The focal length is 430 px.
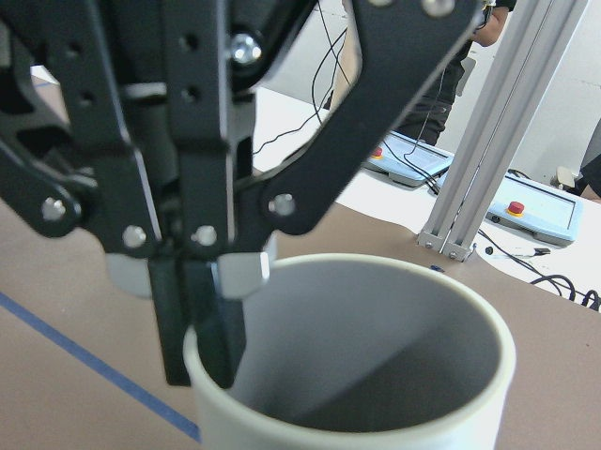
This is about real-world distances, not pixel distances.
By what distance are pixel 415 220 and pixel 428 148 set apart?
0.337 meters

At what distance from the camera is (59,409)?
12.72 inches

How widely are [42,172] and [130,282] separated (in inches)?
1.37

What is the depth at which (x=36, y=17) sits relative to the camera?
9.2cm

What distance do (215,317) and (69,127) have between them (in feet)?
0.190

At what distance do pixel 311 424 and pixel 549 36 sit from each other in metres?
0.445

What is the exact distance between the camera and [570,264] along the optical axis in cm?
82.3

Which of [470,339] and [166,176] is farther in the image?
[470,339]

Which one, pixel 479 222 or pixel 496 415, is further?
pixel 479 222

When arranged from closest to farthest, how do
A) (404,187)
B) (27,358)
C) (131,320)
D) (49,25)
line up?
(49,25) → (27,358) → (131,320) → (404,187)

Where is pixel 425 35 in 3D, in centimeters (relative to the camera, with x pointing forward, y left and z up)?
(8.4, -2.4, 3.6)

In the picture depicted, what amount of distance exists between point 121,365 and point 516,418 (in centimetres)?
35.0

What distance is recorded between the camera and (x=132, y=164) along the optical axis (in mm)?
103

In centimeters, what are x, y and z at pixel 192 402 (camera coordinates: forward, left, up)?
(34.8, 8.7, -14.4)

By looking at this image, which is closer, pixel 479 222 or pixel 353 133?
pixel 353 133

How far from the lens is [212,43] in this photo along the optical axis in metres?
0.089

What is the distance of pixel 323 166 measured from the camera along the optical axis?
0.329 ft

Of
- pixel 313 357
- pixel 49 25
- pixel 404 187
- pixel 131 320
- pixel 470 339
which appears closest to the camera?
pixel 49 25

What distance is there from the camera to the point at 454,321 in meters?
0.136

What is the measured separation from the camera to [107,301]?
42.0cm

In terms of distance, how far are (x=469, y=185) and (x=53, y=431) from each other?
478 mm

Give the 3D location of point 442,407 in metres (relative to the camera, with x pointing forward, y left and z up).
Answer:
(0.143, -0.046, -0.061)

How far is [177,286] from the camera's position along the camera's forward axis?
0.115 m
